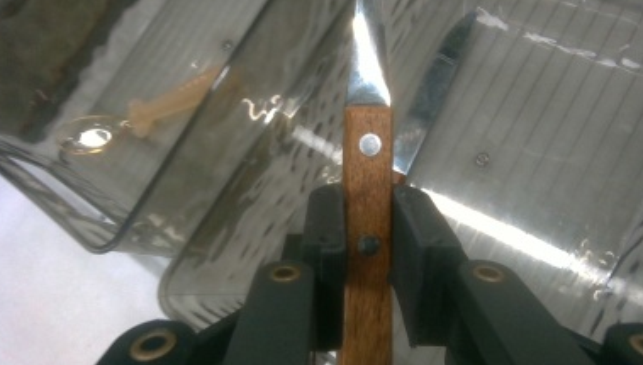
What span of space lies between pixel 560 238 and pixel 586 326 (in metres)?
0.040

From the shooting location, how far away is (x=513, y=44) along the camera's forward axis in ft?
0.671

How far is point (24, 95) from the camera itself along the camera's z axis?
0.258 m

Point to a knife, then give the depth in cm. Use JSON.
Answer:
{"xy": [369, 179], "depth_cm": 8.5}

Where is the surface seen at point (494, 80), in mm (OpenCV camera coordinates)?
(96, -56, 201)

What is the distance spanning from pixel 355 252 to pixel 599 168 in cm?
16.1

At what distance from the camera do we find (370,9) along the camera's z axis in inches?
3.40

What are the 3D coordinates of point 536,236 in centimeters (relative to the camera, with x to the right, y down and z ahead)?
(10.6, 2.7, 17.7)

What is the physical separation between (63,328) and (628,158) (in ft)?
1.094

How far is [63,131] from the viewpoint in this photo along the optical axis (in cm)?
26.8

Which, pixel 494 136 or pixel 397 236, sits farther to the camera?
pixel 494 136

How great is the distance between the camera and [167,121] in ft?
0.818

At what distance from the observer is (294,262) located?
0.235 feet

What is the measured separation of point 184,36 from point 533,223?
257 mm

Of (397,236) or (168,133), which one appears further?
(168,133)

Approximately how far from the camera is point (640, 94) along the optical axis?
18.2 centimetres

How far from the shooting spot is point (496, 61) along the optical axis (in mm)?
204

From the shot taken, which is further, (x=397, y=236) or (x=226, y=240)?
(x=226, y=240)
